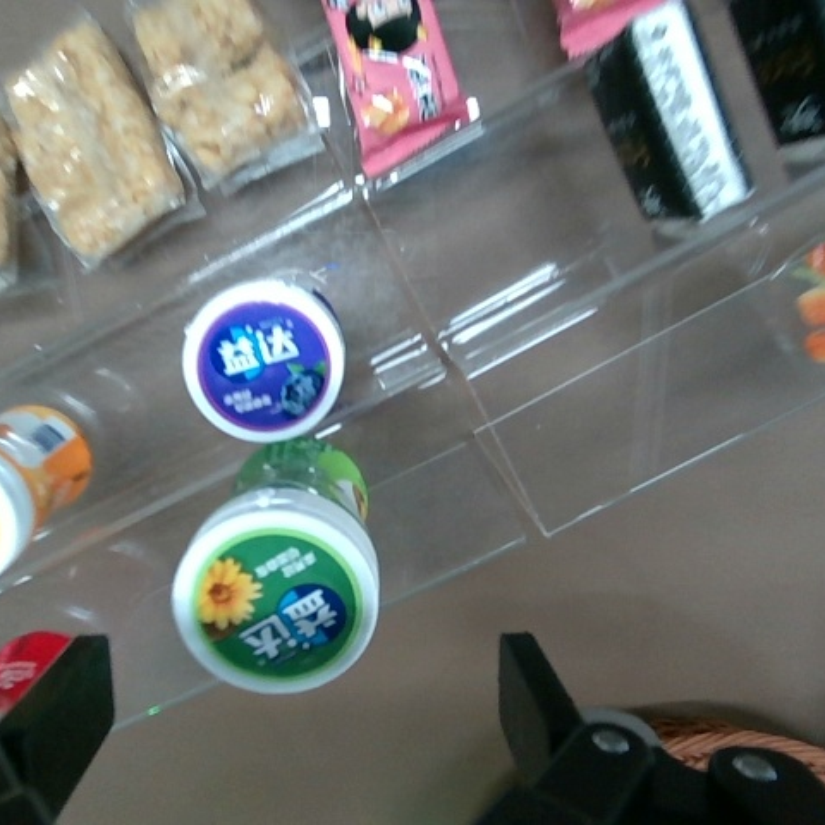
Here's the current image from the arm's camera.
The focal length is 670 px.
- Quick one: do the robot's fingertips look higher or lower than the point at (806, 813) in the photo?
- higher
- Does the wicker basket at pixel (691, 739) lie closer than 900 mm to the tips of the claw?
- yes
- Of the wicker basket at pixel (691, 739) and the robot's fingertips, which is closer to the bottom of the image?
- the wicker basket at pixel (691, 739)
